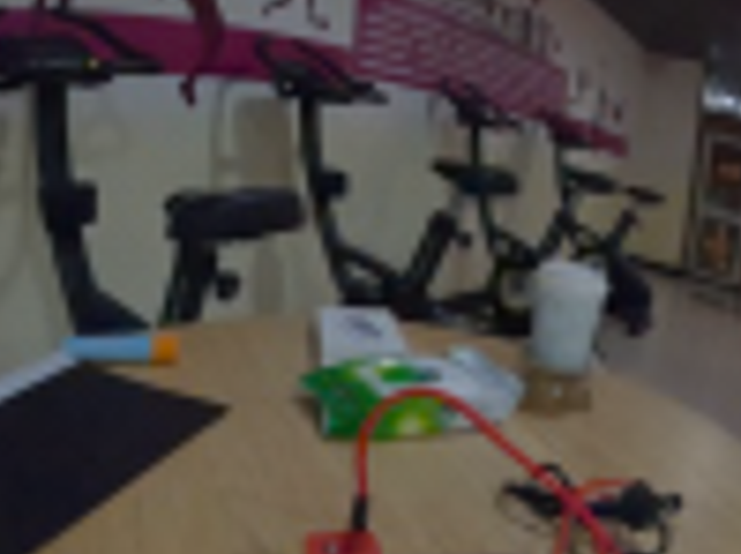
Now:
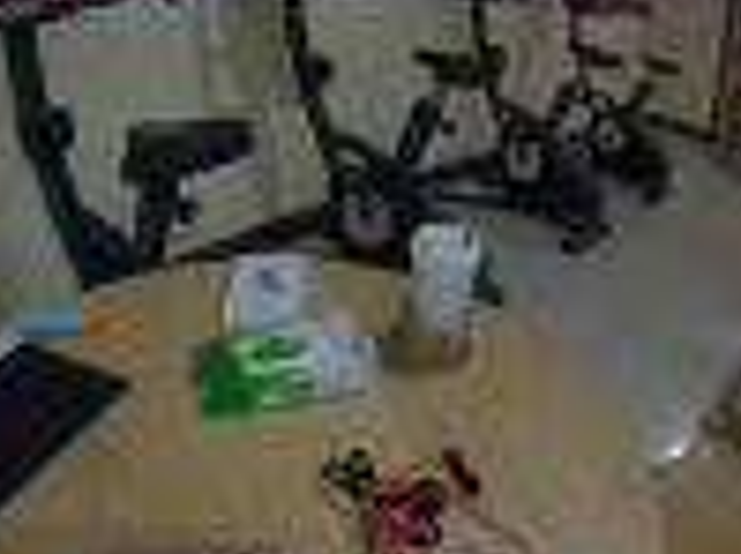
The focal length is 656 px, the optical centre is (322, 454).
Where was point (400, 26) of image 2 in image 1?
[401, 152]
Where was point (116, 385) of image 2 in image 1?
[207, 408]
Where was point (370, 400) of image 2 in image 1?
[516, 433]
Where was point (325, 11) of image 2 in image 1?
[338, 123]
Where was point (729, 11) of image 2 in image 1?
[699, 142]
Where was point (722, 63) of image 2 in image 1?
[692, 197]
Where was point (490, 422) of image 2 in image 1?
[644, 456]
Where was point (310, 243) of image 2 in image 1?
hidden
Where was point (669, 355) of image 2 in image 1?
hidden
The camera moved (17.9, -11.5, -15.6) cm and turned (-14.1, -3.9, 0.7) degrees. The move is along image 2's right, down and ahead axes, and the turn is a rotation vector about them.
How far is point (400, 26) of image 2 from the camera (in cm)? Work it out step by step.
In image 1: (401, 152)
Lens distortion: too large to triangulate
Depth ≈ 275.2 cm
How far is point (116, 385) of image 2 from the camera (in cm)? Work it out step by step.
In image 1: (207, 408)
Lens distortion: too large to triangulate
Depth ≈ 76.8 cm
